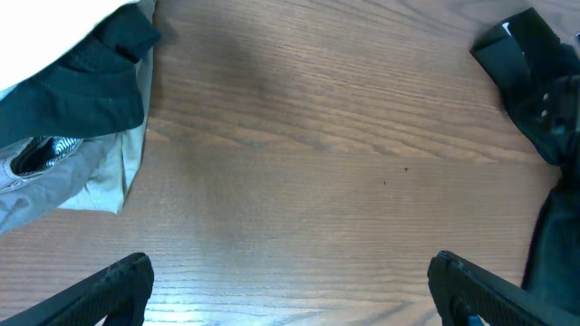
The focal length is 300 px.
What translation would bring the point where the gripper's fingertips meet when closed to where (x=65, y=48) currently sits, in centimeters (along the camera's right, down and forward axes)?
(-15.2, -11.2, 10.2)

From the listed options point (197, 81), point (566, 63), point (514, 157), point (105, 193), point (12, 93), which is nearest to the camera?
point (12, 93)

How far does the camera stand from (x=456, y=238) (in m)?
0.391

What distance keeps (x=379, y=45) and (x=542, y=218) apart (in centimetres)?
35.7

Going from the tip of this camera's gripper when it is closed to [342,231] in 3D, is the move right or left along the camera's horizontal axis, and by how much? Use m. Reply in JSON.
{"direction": "right", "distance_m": 0.060}

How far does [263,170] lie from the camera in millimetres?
333

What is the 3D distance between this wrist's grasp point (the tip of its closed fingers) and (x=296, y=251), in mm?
243

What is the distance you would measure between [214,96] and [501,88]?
1.425ft

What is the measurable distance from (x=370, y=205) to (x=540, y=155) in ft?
1.047

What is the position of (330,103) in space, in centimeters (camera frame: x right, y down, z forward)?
(4.8, -7.5, 37.2)

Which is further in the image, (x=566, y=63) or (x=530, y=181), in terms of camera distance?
(x=530, y=181)

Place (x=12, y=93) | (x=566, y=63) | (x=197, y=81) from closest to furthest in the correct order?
(x=12, y=93)
(x=197, y=81)
(x=566, y=63)

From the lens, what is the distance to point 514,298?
2.48 inches

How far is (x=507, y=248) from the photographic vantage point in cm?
41.2

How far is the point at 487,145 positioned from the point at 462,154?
0.167ft

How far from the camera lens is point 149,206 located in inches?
11.60

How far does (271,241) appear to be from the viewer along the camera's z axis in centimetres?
32.3

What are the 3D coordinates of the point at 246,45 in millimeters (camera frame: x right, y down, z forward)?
(-55, -142, 353)

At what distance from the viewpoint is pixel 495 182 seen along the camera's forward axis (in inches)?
16.76

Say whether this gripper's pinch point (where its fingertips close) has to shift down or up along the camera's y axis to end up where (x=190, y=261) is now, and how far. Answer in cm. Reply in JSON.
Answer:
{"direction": "down", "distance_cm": 6.6}

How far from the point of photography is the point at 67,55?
0.212 metres

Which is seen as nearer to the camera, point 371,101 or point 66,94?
point 66,94

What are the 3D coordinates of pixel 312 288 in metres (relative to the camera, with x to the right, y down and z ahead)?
(0.023, 0.140, 0.327)

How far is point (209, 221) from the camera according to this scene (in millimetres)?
309

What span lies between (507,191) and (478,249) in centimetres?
10.3

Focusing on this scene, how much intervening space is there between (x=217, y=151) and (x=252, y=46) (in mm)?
137
